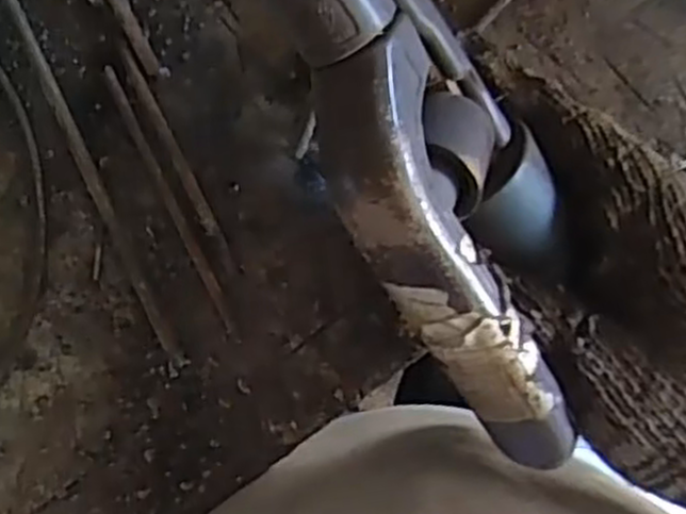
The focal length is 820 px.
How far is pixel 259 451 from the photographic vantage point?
0.34 metres

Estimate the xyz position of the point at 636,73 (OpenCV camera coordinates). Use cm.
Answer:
(10.7, -6.9, 32.0)

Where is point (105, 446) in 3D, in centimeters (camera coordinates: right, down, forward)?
(-9.8, 7.7, 33.3)

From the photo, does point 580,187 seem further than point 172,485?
No

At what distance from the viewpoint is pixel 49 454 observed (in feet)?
1.09

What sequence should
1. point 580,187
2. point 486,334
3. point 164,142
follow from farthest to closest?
point 164,142
point 580,187
point 486,334

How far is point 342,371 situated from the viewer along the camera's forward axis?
334mm

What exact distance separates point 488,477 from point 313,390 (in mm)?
75

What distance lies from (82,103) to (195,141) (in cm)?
4.9

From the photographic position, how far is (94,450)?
333 mm

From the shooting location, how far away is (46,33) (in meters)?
0.31

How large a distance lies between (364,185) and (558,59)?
15.1 cm

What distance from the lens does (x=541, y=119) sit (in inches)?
9.94

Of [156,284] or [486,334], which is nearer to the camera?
[486,334]

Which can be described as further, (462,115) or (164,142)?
(164,142)

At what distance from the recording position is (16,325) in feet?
1.07

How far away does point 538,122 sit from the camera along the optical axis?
9.93 inches

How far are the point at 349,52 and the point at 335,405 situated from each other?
0.18 m

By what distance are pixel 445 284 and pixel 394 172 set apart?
0.03 meters

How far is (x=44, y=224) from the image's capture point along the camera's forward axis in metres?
0.32

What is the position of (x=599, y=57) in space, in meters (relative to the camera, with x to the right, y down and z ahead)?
(0.094, -0.075, 0.319)

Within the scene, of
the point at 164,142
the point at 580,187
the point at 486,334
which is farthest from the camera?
the point at 164,142

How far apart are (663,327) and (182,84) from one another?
18.7 centimetres
